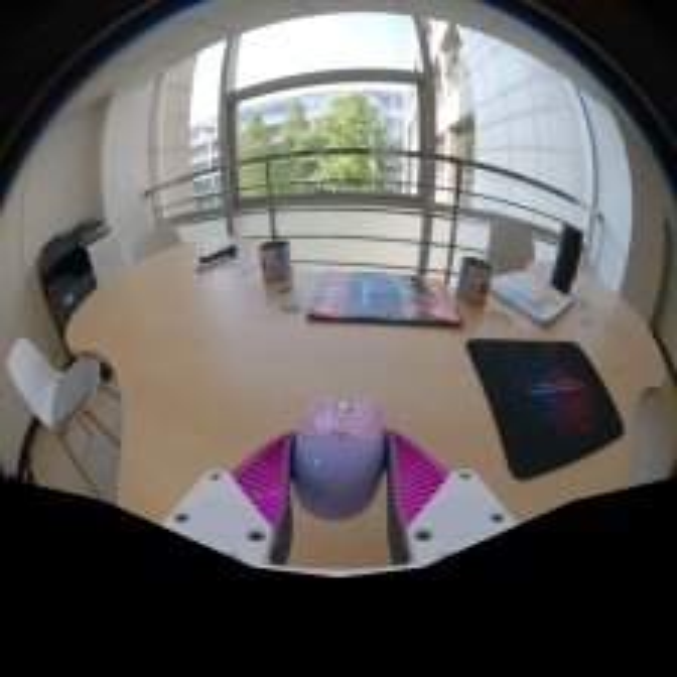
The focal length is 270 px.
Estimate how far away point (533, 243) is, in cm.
115.2
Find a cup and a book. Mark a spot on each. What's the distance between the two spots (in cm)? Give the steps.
Cup: pixel (476, 276), depth ≈ 45.8 cm
Book: pixel (367, 297), depth ≈ 51.1 cm
Difference in the image plane ≈ 21.6 cm
Depth difference = 51.1 - 45.8 = 5.3 cm
Distance = sqrt(difference in the image plane^2 + depth difference^2) = sqrt(21.6^2 + 5.3^2) = 22.2 cm
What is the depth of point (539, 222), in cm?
146.3
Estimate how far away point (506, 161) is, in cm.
186.0
